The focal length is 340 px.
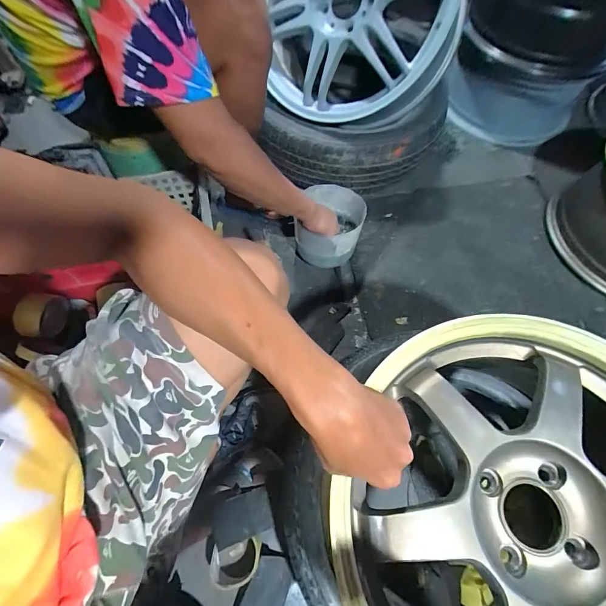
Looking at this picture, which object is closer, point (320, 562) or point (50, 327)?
point (320, 562)

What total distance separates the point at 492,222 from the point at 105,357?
3.122 feet

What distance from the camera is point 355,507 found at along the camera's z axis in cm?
36.4

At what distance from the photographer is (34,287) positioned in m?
0.671

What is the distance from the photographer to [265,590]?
1.832ft

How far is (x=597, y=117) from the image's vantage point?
114.2 cm

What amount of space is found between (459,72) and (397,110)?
11.39 inches

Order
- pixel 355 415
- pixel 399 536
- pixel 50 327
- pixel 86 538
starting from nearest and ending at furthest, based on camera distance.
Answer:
pixel 355 415 → pixel 86 538 → pixel 399 536 → pixel 50 327

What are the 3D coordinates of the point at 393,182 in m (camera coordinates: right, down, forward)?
(0.243, -0.322, 0.903)

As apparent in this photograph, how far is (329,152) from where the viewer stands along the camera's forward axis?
799mm

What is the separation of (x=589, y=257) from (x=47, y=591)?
3.644 ft

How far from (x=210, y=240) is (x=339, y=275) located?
1.910 feet

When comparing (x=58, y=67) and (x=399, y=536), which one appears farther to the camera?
(x=58, y=67)

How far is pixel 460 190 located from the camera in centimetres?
95.6

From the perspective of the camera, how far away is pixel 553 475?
386 millimetres

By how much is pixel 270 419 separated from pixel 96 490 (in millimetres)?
311

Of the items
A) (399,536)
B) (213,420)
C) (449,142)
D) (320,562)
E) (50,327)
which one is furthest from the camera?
(449,142)

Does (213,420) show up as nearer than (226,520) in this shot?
Yes

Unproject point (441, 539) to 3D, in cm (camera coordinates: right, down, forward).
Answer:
(13.6, 23.2, 33.1)

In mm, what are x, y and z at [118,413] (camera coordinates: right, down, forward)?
(-178, 106, 325)

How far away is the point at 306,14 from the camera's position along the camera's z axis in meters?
0.746

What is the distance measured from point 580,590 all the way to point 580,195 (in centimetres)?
85.2

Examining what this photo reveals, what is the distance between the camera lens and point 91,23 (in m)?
0.394
